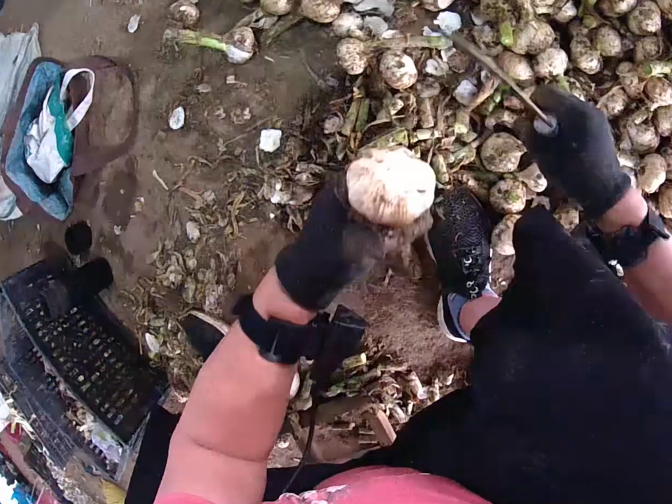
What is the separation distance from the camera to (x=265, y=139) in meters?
0.473

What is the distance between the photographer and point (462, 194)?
41.9 cm

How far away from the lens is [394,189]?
195 millimetres

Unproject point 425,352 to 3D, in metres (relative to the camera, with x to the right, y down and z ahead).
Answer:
(0.146, 0.172, 0.533)

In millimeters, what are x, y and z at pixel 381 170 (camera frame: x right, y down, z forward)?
(27, -50, 199)

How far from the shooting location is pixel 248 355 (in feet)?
0.832

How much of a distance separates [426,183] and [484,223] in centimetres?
27.0

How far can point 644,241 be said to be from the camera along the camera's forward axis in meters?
0.188

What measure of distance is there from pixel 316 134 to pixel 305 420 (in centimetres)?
50.5

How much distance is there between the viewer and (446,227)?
0.415 meters

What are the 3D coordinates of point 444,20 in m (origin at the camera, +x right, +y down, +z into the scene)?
(0.132, -0.322, 0.364)

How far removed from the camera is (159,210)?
541 mm

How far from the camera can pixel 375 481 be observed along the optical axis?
19.2 cm

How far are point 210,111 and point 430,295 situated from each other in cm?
45.6

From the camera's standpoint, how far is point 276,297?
253 mm
